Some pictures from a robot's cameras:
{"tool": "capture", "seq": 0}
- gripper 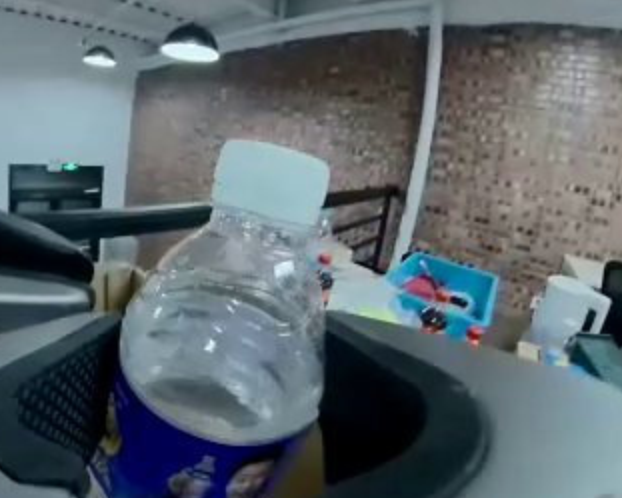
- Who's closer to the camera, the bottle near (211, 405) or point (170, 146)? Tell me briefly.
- The bottle near (211, 405) sits closer.
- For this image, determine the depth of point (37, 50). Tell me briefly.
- About 2.83 m from the camera.
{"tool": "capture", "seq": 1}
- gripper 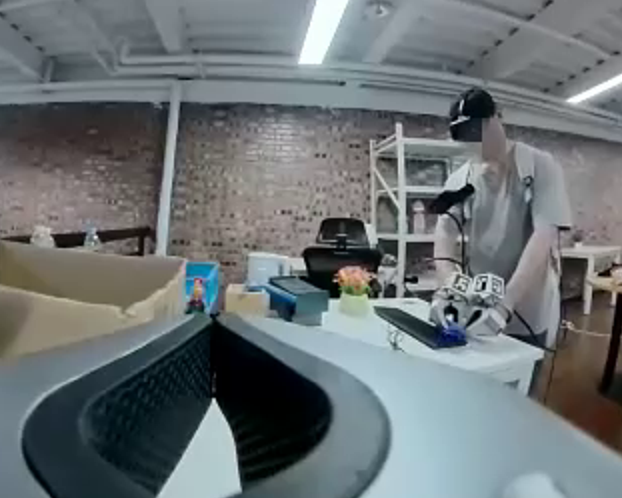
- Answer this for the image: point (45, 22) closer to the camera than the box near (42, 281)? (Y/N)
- N
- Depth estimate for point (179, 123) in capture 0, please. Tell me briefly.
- It's 4.10 m away.
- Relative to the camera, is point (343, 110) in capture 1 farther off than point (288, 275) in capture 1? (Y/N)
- Y
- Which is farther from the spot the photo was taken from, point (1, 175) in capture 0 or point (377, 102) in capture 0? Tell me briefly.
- Point (1, 175) in capture 0 is the more distant one.
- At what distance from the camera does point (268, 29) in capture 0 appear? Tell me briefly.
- Depth: 2.75 m.
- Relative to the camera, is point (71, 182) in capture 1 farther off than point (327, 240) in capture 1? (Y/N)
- Y
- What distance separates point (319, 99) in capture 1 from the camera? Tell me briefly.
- It's about 3.03 m away.
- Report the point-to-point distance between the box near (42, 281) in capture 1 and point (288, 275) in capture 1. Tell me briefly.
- Estimated: 1.01 m.
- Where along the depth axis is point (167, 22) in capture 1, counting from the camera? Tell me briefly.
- Somewhere near 1.78 m.
